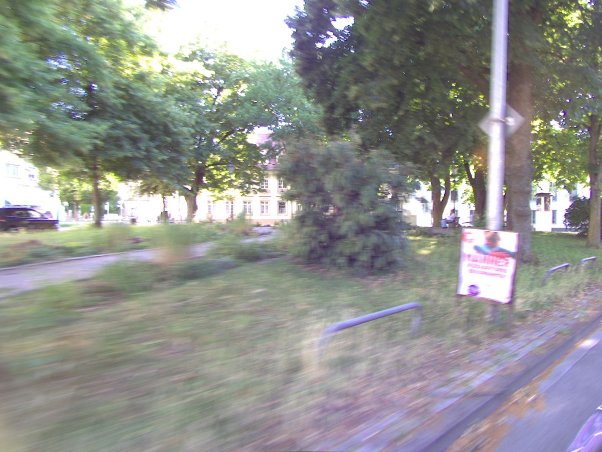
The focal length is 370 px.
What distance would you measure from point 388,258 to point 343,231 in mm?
987

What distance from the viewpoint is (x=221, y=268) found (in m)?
5.87

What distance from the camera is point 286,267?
6.52 m

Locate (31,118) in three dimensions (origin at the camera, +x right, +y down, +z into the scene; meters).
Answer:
(-7.67, -2.96, 10.81)

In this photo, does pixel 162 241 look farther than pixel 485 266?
Yes

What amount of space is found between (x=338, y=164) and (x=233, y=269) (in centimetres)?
250

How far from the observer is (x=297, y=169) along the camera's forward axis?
283 inches

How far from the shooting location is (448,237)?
12844 mm

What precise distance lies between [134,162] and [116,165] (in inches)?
38.2

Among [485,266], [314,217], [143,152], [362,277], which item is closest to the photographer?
[485,266]

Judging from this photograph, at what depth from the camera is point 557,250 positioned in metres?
12.7

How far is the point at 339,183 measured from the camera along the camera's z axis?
644cm

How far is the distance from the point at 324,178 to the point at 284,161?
858mm

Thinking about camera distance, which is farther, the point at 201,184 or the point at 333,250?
the point at 201,184

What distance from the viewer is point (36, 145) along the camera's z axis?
12.4 m

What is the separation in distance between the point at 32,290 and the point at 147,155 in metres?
15.0

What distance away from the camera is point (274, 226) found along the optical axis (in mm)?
11592

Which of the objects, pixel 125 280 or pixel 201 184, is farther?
pixel 201 184

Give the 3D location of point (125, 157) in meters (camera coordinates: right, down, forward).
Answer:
(-8.17, -3.06, 17.60)

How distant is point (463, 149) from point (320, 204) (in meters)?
6.48

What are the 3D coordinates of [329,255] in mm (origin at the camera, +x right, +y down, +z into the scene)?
(547, 541, 7131)

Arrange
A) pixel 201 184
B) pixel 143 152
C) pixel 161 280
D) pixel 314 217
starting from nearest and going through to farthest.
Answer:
pixel 161 280, pixel 314 217, pixel 143 152, pixel 201 184

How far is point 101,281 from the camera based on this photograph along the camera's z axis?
16.2 ft
